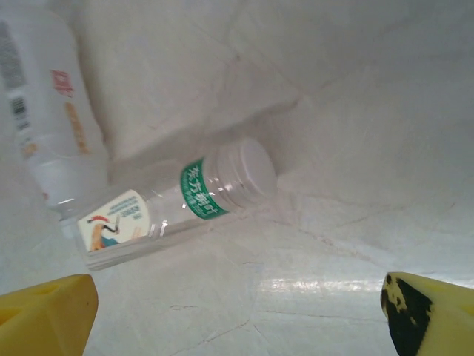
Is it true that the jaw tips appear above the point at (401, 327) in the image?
Yes.
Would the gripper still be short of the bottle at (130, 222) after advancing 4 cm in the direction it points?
yes
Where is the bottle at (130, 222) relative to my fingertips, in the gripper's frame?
The gripper should go 7.0 cm to the left, 3.8 cm down and 9.1 cm forward.
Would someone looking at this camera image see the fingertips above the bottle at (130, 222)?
No.
